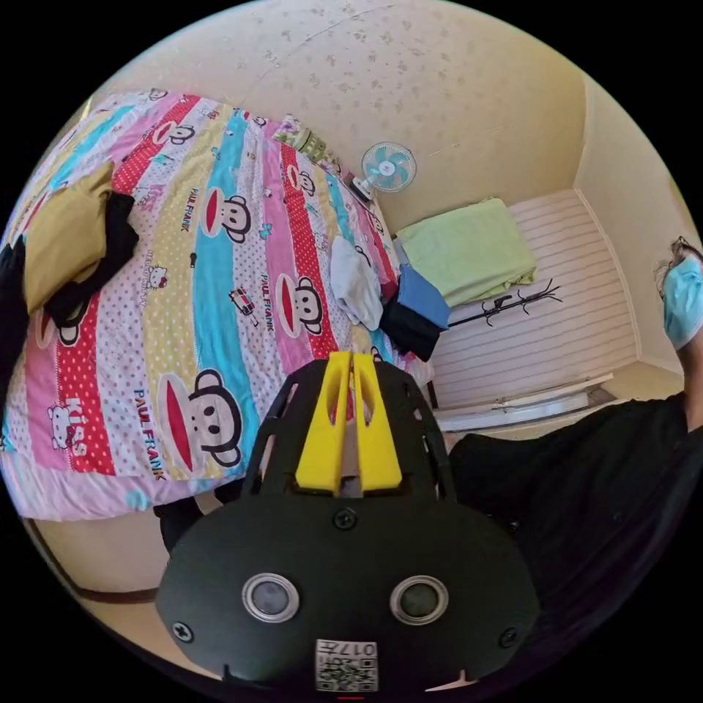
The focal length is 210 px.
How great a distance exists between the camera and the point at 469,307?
221.1 cm

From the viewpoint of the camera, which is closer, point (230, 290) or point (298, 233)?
point (230, 290)

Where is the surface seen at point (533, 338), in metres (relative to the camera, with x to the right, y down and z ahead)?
(2.033, -0.225, 1.818)

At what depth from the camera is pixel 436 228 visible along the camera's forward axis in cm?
200.0

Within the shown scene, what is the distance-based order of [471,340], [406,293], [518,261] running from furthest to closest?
[471,340] → [518,261] → [406,293]

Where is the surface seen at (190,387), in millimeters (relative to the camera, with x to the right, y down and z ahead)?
(-339, 59, 347)

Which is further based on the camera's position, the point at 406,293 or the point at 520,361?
the point at 520,361

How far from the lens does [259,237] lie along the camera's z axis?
1.865 ft

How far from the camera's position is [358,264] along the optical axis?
0.813 metres

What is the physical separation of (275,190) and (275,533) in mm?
1026

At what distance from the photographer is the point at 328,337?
0.713 m

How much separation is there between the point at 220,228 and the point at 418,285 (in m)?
0.815

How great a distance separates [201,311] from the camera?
0.393 metres

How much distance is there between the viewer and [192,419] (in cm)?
33.2

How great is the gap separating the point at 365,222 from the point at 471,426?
2.184 metres

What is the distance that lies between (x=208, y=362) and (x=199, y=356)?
0.025 metres

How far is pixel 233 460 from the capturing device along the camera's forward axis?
374 millimetres

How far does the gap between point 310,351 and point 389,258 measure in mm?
991

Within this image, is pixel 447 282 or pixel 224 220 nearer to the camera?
pixel 224 220

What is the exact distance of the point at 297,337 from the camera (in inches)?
24.32

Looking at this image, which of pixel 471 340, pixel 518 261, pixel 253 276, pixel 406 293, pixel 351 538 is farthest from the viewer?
pixel 471 340

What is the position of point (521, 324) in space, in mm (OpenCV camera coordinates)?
(1914, -386, 1890)

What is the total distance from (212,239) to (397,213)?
85.23 inches
